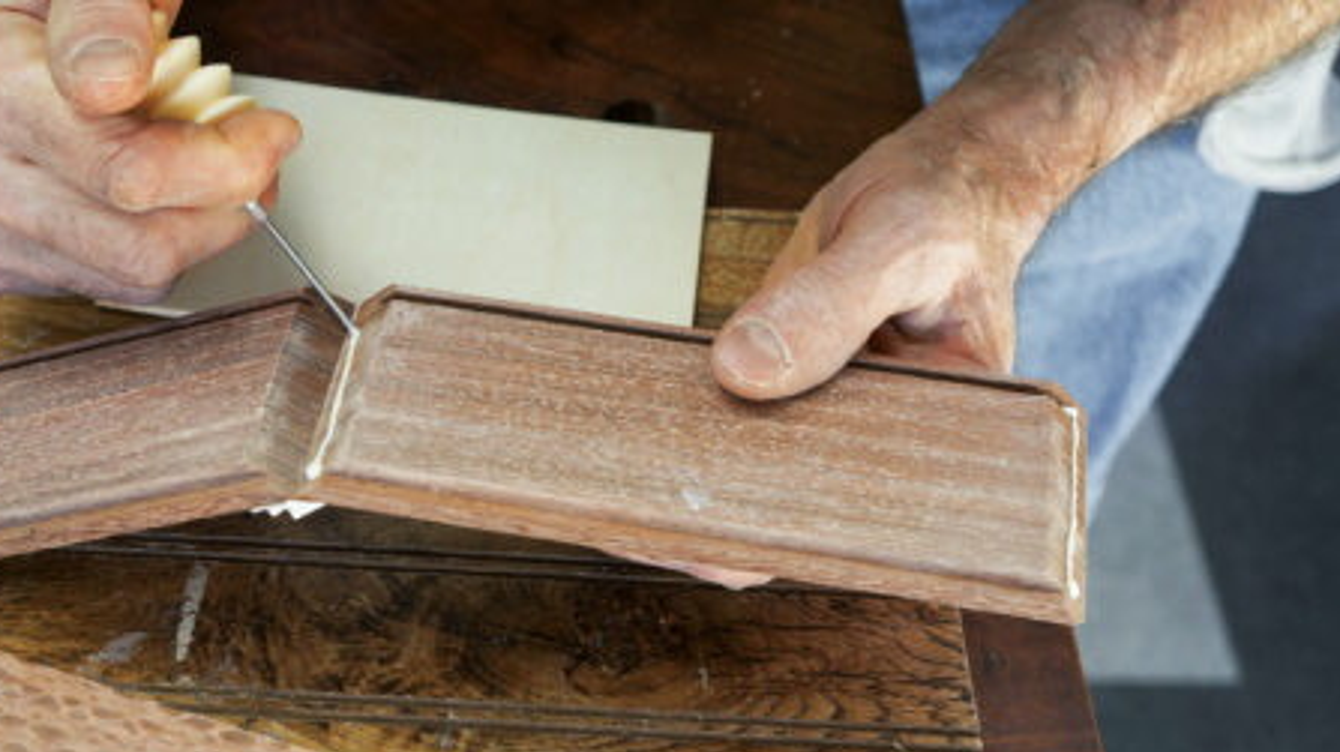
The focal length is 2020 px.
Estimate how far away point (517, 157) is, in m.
0.54
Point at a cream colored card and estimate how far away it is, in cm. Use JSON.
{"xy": [475, 208], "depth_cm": 52.3}
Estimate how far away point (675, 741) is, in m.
0.43
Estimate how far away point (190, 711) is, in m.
0.43
